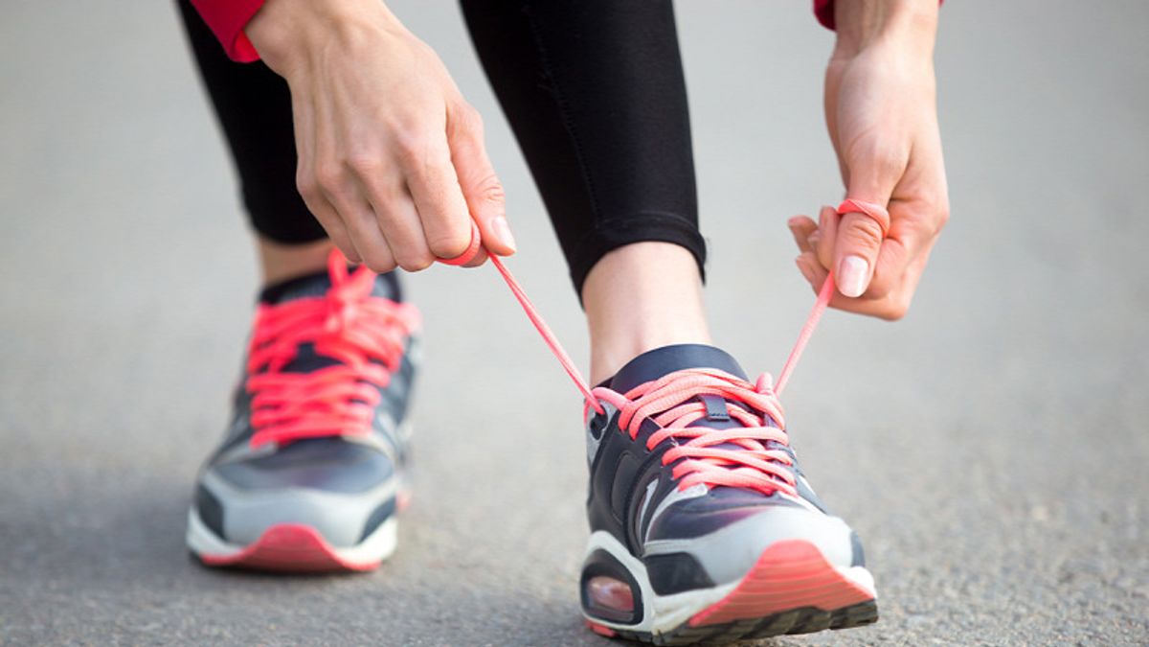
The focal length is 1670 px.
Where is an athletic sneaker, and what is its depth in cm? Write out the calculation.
Pixel: (314, 429)
Edges: (270, 567), (364, 268)
Size in the image = √((364 − 270)² + (567 − 268)²) = 313 px
True size ≈ 20.7 cm
Depth = focal length × true size / size in the image = 1670 × 20.7 / 313 = 110.4 cm
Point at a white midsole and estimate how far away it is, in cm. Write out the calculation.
Pixel: (678, 602)
Edges: (584, 613), (875, 595)
Size in the image = √((875 − 584)² + (613 − 595)²) = 292 px
True size ≈ 14.6 cm
Depth = focal length × true size / size in the image = 1670 × 14.6 / 292 = 83.5 cm
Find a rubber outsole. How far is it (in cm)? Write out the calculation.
Pixel: (772, 602)
Edges: (596, 632), (871, 590)
Size in the image = √((871 − 596)² + (632 − 590)²) = 278 px
True size ≈ 13.2 cm
Depth = focal length × true size / size in the image = 1670 × 13.2 / 278 = 79.3 cm
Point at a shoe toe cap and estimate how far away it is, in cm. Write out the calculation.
Pixel: (756, 540)
Edges: (643, 554), (850, 531)
Size in the image = √((850 − 643)² + (554 − 531)²) = 208 px
True size ≈ 10.0 cm
Depth = focal length × true size / size in the image = 1670 × 10.0 / 208 = 80.3 cm
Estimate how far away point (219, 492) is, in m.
1.07
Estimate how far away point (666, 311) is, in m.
0.93
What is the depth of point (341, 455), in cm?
108.8
